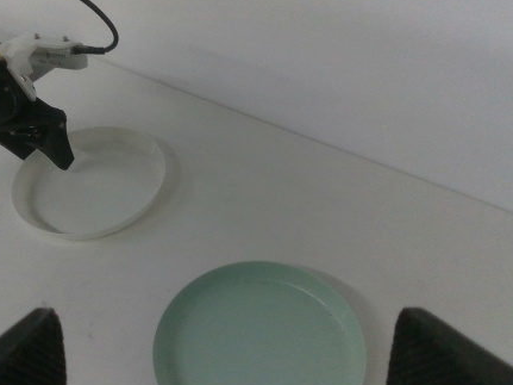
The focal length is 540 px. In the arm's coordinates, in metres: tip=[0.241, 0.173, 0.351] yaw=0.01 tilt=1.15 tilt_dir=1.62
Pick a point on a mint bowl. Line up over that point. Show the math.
Mint bowl: at (261, 342)
Going straight down, the gripper lands: below the image
Error right in the image ~ 0.018 m
Error up in the image ~ 0.203 m
Image right, in the arm's axes = (cos(yaw), sin(yaw)) = (cos(0.01), sin(0.01)) = (1.000, 0.010)
Image up, in the arm's axes = (-sin(yaw), cos(yaw)) = (-0.010, 1.000)
Move = error right * image right + error up * image up = 0.018 * (1.000, 0.010) + 0.203 * (-0.010, 1.000) = (0.016, 0.203) m
Goal = tip + move = (0.241, 0.173) + (0.016, 0.203) = (0.257, 0.376) m
Length of the move = sqrt(0.016**2 + 0.203**2) = 0.204 m
Already lined up (within 0.02 m)? 0.204 >= 0.02, so no
